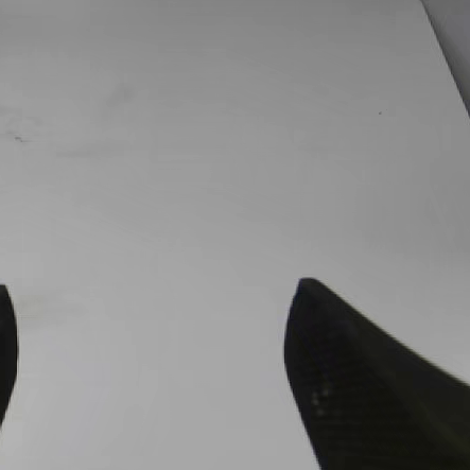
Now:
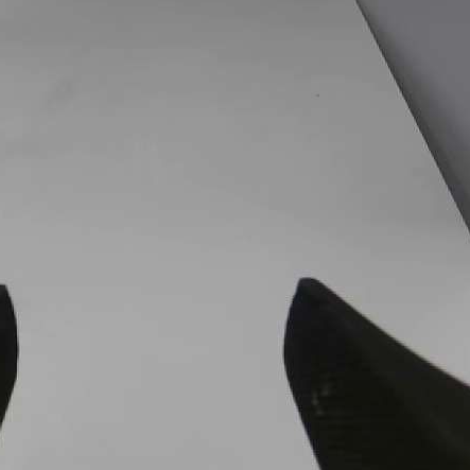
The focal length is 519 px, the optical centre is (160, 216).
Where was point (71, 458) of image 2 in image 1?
[108, 465]
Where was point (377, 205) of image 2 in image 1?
[434, 233]
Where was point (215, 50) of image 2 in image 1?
[276, 60]
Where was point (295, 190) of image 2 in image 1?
[348, 211]
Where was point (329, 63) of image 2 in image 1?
[394, 78]
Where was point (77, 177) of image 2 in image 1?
[129, 184]
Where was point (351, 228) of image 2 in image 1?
[405, 256]
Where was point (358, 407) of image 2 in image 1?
on the gripper
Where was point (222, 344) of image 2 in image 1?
[263, 365]
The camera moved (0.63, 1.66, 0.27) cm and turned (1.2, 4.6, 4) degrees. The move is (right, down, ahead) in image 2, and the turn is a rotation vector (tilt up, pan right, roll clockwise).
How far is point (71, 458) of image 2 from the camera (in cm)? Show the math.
Match in image 1: (108, 465)
Lens distortion: small
Without the rotation = (108, 465) rotated by (-1.2, -4.6, -4) degrees = (83, 486)
Disparity in y = 486 - 458 = 28 px
Pixels from centre = 486 - 216 = 270 px
Depth = (focal length * move down - pixels from centre * move ahead) / disparity = (519 * 1.66 - 270 * 0.27) / 28 = (861.54 - 72.9) / 28 = 788.64 / 28 = 28.2 cm
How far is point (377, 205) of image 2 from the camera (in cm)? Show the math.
Match in image 1: (434, 233)
Lens distortion: small
Without the rotation = (434, 233) rotated by (-1.2, -4.6, -4) degrees = (384, 226)
Disparity in y = 226 - 205 = 21 px
Pixels from centre = 226 - 216 = 10 px
Depth = (focal length * move down - pixels from centre * move ahead) / disparity = (519 * 1.66 - 10 * 0.27) / 21 = (861.54 - 2.7) / 21 = 858.84 / 21 = 40.9 cm
